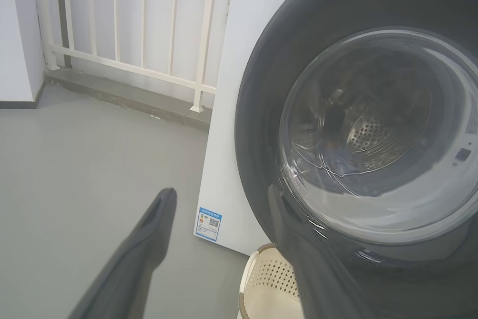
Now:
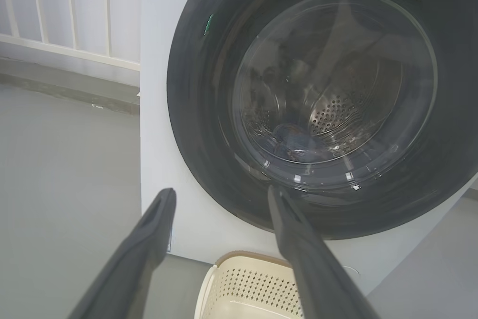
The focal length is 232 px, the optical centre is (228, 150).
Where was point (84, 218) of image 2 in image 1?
[145, 207]
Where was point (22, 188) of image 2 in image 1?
[97, 178]
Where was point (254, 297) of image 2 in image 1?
[286, 289]
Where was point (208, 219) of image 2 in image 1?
[252, 215]
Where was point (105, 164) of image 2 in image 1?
[161, 165]
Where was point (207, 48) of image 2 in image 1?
[269, 77]
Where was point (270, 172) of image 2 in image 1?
[309, 177]
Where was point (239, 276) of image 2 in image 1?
[275, 267]
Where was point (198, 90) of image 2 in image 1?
[258, 107]
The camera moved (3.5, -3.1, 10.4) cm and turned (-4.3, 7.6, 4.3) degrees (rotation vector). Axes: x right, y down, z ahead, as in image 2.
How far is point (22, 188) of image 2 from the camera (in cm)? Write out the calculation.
Same point in image 1: (97, 178)
Lens distortion: too large to triangulate
Depth by eye ≈ 65.9 cm
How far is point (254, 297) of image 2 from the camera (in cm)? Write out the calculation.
Same point in image 1: (286, 289)
Lens distortion: small
Without the rotation = (286, 289) rotated by (4.3, -7.6, -4.3) degrees = (261, 260)
Parallax in y = 260 - 297 = -37 px
Pixels from centre = 260 - 150 = 110 px
Depth = (focal length * move down - pixels from centre * move ahead) / parallax = (232 * (-3.1) - 110 * 10.4) / (-37) = (-719.2 - 1144) / (-37) = -1863.2 / (-37) = 50.4 cm
